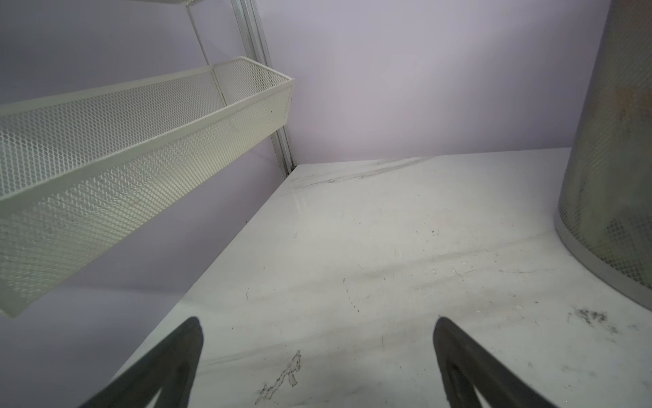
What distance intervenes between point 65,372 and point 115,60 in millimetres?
309

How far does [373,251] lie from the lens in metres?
0.29

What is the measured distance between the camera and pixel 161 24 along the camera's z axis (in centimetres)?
31.0

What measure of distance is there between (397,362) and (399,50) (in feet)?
1.46

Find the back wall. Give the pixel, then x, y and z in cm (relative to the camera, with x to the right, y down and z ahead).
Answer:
(423, 88), at (19.3, -19.5, 42.8)

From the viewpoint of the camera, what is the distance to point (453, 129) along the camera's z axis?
17.45 inches

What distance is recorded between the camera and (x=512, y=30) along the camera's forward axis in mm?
349

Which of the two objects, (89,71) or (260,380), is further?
(89,71)

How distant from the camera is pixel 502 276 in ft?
0.73

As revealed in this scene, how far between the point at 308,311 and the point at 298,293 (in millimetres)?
28

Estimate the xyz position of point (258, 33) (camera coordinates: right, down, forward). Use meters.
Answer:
(-0.124, -0.318, 0.469)

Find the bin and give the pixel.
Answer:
(614,159)

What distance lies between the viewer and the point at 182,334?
8.2 cm

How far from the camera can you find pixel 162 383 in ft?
0.23

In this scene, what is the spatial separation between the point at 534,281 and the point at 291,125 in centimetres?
50.3

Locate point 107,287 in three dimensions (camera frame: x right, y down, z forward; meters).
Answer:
(-0.239, 0.092, 0.258)

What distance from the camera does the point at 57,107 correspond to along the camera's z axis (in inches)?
8.18

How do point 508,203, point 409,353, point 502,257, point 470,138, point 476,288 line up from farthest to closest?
point 470,138
point 508,203
point 502,257
point 476,288
point 409,353

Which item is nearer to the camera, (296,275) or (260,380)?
(260,380)
